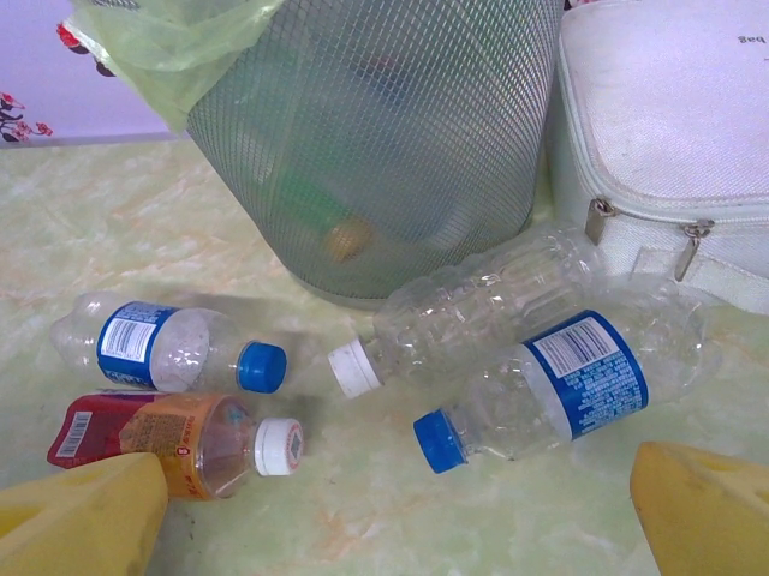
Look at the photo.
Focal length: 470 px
Prompt: After a forward step of 20cm, would the gripper's fingertips sit beyond the blue-capped bottle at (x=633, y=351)? Yes or no?
Response: Yes.

Prompt: Which direction in the image should the blue cap at (x=436, y=435) move to be in line with the gripper? Say right or left.
Response: Left.

Prompt: For the gripper to line itself up with the blue-capped bottle, does it need to move left or right?
Response: Right.

